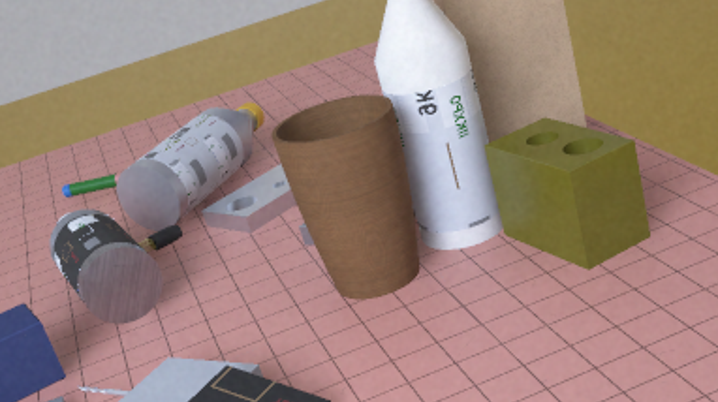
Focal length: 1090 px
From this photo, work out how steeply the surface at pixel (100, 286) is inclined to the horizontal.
Approx. 90 degrees.
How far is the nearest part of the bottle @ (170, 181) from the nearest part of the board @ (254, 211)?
Approx. 0.02 metres.
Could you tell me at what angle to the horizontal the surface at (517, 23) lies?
Approx. 90 degrees.
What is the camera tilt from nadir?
Approx. 69 degrees.
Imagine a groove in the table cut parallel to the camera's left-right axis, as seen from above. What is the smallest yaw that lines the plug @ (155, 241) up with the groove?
Approx. 37 degrees.
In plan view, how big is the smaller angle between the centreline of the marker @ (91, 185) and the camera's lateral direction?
Approx. 6 degrees.
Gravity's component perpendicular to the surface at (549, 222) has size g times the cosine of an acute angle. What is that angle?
Approx. 90 degrees.
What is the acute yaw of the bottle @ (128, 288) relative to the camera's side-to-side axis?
Approx. 63 degrees.
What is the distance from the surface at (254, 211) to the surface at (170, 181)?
Approx. 0.09 metres.
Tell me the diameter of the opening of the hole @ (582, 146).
Approx. 0.03 metres.
